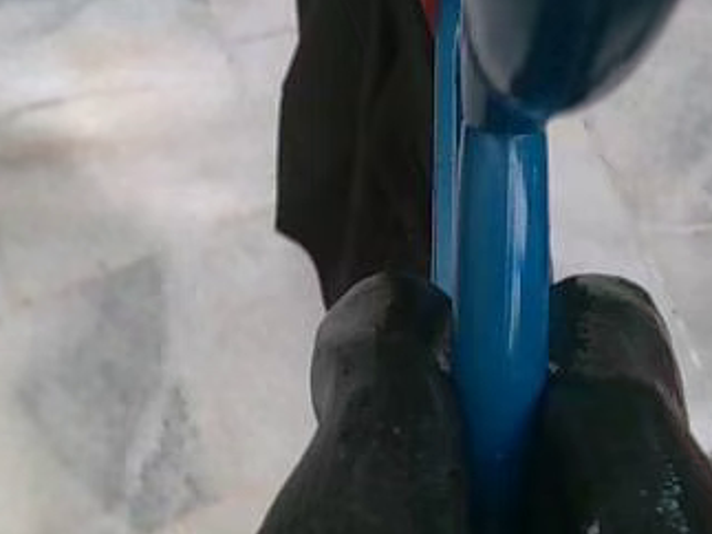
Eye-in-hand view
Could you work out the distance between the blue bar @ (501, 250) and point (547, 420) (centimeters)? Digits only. 1.5
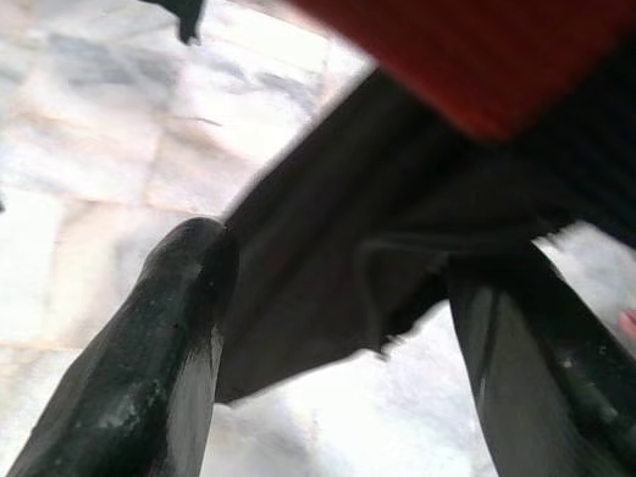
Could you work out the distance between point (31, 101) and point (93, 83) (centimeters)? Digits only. 11.0
